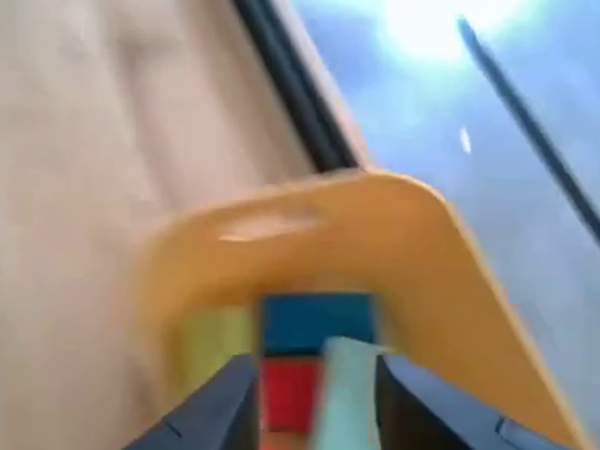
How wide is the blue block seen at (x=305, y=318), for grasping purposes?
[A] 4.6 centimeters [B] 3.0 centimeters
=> [B]
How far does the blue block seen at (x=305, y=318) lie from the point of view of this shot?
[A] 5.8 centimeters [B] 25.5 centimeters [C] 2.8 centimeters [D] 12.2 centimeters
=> [B]
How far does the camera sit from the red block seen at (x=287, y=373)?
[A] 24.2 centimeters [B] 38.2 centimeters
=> [A]
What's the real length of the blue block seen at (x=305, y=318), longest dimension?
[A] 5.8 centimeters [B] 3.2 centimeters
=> [A]
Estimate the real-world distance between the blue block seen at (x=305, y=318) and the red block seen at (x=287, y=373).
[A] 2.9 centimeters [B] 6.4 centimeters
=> [A]
